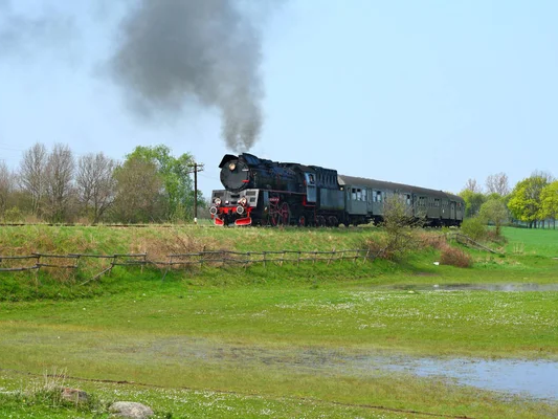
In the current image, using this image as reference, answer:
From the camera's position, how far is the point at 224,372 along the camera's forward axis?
55.6 ft

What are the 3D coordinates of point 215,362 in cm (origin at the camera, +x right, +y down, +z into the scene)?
(-176, 423, 1821)

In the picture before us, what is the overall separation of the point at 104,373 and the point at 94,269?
16.9 m

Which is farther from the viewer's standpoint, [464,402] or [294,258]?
[294,258]

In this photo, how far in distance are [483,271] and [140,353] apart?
40.0 meters

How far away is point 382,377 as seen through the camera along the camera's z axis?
1647 centimetres

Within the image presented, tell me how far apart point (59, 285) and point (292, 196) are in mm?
26085

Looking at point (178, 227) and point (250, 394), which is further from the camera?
point (178, 227)

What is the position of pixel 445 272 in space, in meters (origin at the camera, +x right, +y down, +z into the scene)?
(13.37, 5.09, 52.70)

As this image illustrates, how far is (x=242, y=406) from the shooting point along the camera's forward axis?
42.6 feet

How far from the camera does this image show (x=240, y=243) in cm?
4380

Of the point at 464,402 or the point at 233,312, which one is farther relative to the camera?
the point at 233,312

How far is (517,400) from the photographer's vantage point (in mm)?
14499

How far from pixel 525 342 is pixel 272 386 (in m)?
10.0

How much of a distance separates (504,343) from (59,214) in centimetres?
5759

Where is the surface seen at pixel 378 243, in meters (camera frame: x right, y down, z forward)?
(8.00, 2.74, 52.89)

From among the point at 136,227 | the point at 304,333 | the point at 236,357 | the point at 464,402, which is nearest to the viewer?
the point at 464,402

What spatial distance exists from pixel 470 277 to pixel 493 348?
30.6 meters

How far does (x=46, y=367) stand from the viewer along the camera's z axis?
16.6 metres

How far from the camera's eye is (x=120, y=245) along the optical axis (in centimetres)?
3673

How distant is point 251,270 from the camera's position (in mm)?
40225

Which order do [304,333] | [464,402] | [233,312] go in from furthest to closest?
1. [233,312]
2. [304,333]
3. [464,402]

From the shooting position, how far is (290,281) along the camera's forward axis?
135ft
